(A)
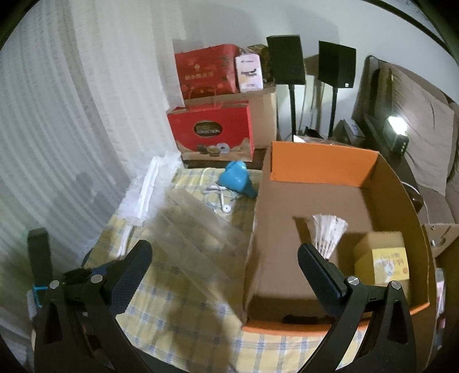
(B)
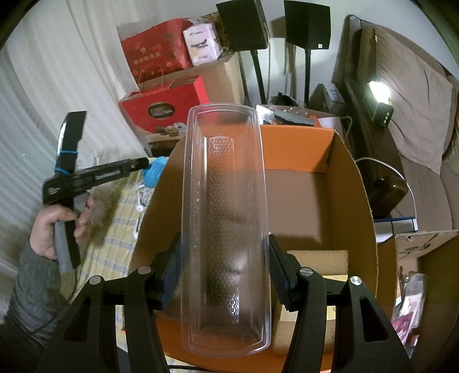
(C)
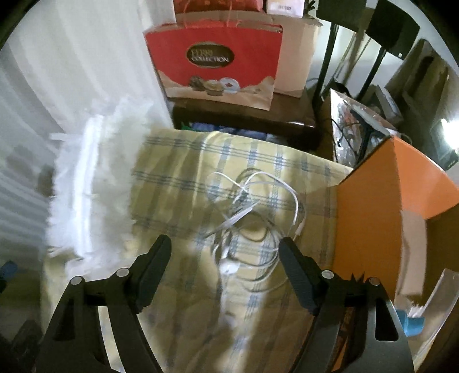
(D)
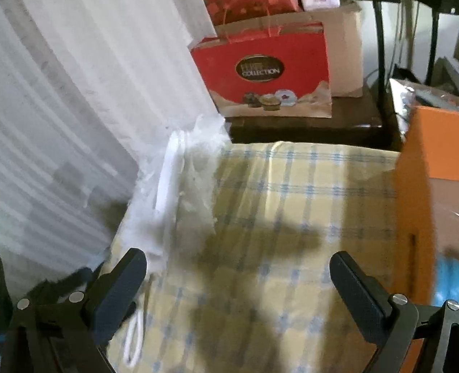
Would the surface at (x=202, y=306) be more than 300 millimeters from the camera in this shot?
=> no
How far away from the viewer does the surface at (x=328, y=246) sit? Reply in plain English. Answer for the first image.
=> It's roughly 209 millimeters from the lens.
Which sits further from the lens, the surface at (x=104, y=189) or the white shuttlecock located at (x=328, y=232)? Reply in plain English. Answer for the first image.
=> The surface at (x=104, y=189) is further.
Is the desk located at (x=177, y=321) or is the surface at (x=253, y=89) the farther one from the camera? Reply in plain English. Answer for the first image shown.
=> The more distant is the surface at (x=253, y=89).
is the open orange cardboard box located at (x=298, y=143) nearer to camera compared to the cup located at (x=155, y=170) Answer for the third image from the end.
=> yes
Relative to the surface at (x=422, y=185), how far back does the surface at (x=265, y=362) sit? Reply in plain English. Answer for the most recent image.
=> The surface at (x=265, y=362) sits 36 millimeters further back.
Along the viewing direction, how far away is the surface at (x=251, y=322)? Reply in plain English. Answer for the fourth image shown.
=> Depth: 177 millimeters.
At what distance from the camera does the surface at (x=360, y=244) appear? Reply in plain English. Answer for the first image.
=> 195 millimeters, roughly.
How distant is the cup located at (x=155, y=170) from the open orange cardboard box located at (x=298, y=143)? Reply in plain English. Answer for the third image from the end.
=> ~247 millimeters
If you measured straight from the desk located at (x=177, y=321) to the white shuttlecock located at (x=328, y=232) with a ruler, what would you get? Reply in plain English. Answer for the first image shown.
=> approx 249 millimeters
